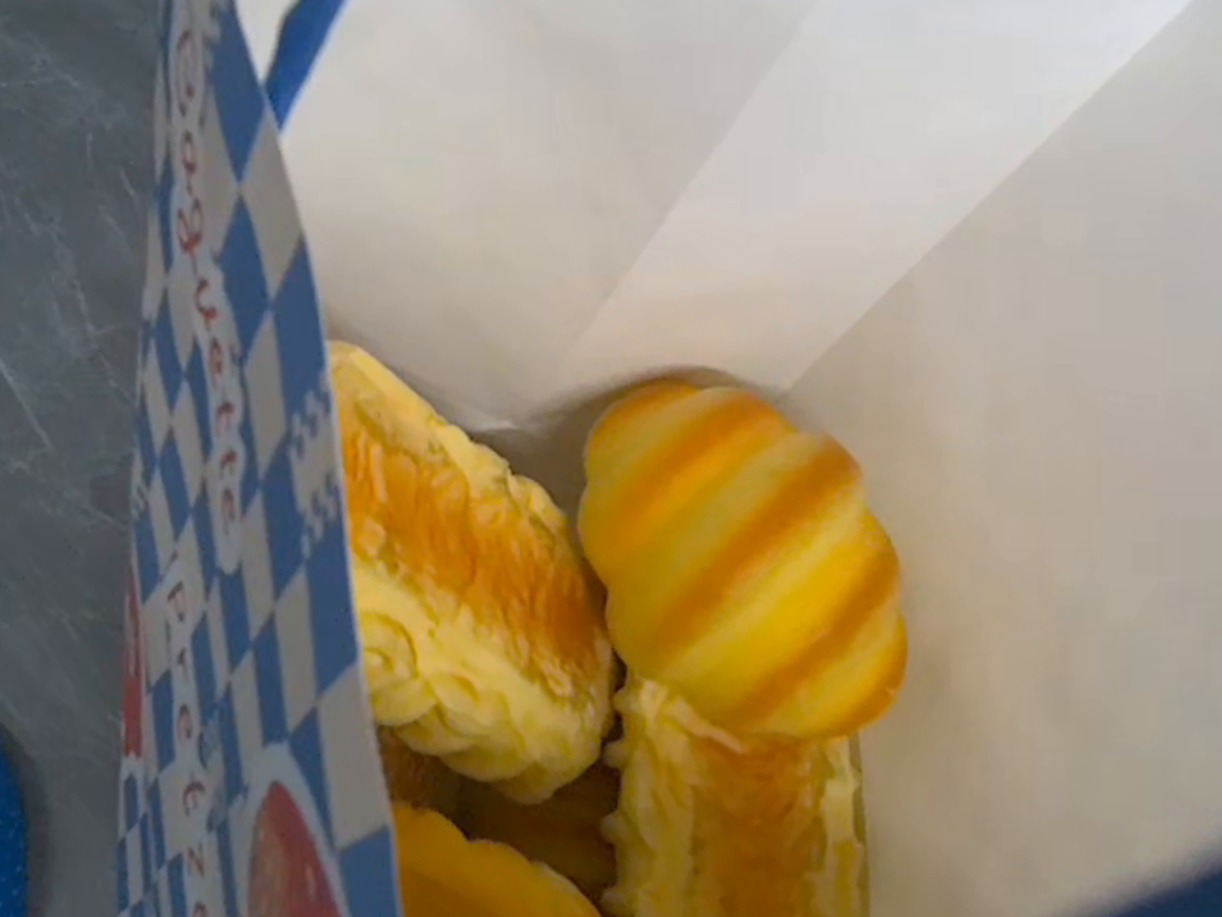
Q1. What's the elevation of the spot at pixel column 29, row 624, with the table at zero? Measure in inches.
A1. It's 0.0 in up.

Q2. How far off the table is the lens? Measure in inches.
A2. It's 14.6 in up.

